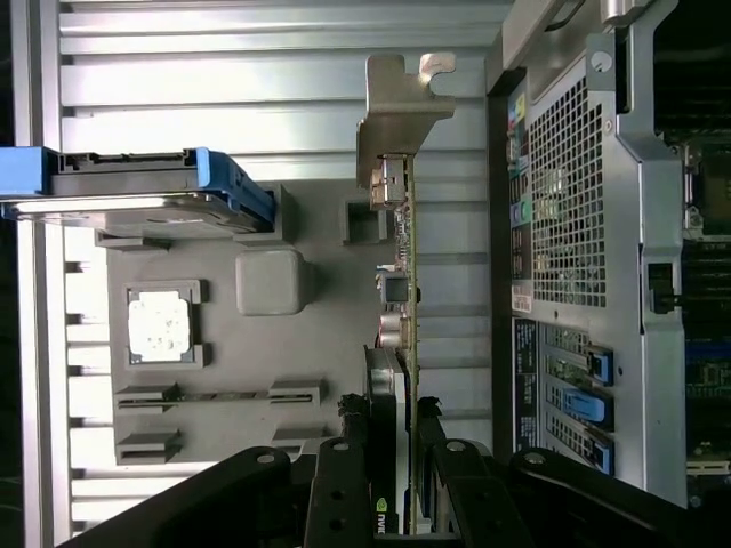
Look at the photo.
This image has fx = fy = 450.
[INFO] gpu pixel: (402, 287)
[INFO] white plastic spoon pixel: Can't see any white plastic spoon.
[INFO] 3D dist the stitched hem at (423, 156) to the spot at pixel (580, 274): Can't see any stitched hem.
